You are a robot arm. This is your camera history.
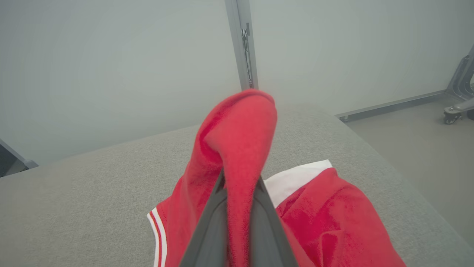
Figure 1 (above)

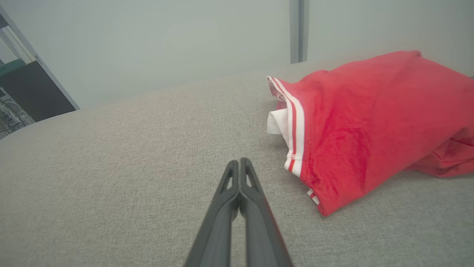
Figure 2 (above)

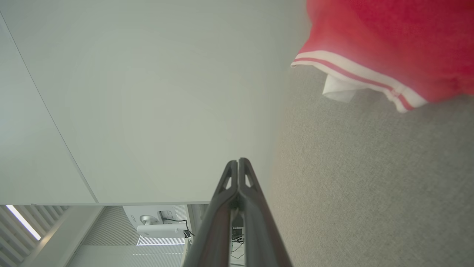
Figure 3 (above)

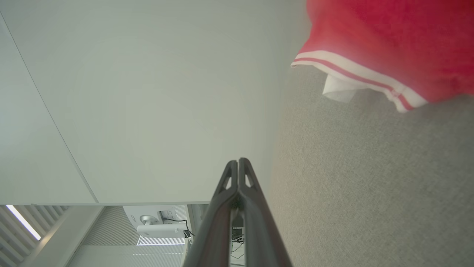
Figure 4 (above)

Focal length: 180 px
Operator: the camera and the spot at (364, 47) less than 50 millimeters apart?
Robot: No
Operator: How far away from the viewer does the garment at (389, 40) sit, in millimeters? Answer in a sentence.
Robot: Along the camera's viewing axis, the garment at (389, 40) is 113 millimeters out.
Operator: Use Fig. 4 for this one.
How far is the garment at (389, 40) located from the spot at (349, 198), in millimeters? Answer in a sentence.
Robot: Taking depth into account, the garment at (389, 40) and the spot at (349, 198) are 150 millimeters apart.
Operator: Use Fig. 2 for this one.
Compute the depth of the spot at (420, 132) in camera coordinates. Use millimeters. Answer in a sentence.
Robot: The distance from the camera to the spot at (420, 132) is 150 millimeters.
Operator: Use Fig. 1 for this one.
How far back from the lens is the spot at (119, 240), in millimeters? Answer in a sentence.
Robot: The z-distance from the camera to the spot at (119, 240) is 229 millimeters.
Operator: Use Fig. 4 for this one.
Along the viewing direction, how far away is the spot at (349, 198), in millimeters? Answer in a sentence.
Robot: Relative to the camera, the spot at (349, 198) sits at a depth of 189 millimeters.
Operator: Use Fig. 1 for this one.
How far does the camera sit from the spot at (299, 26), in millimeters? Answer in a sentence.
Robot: The spot at (299, 26) has a depth from the camera of 588 millimeters.
